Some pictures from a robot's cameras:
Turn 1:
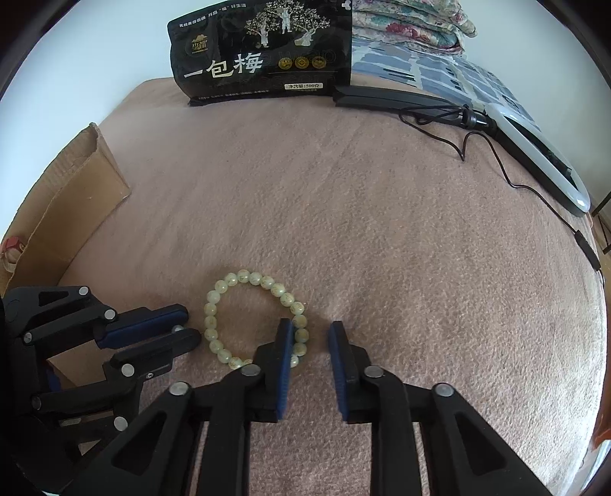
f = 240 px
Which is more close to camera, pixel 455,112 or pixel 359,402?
pixel 359,402
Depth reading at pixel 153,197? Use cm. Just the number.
17.1
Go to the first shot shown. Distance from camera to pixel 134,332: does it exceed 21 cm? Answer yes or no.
No
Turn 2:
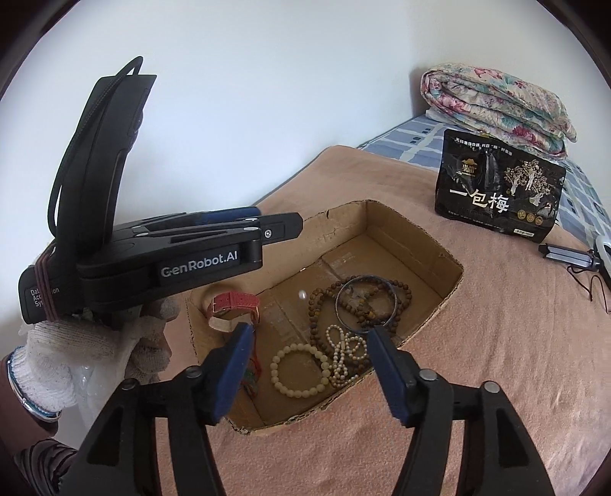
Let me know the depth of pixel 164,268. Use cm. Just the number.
7.4
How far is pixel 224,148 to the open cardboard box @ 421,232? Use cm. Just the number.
33.7
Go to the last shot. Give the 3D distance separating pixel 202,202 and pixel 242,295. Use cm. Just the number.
22.9
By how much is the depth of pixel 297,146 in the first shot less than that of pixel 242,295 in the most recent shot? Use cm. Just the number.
4.4
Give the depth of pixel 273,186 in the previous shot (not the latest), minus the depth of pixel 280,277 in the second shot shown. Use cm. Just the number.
-13.3
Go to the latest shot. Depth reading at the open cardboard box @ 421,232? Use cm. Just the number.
24.1
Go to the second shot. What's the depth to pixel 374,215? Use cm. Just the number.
30.0
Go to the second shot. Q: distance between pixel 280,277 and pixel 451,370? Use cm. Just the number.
23.1
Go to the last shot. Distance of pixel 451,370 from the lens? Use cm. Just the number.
19.2
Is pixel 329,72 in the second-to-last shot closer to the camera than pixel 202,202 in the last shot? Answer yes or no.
Yes
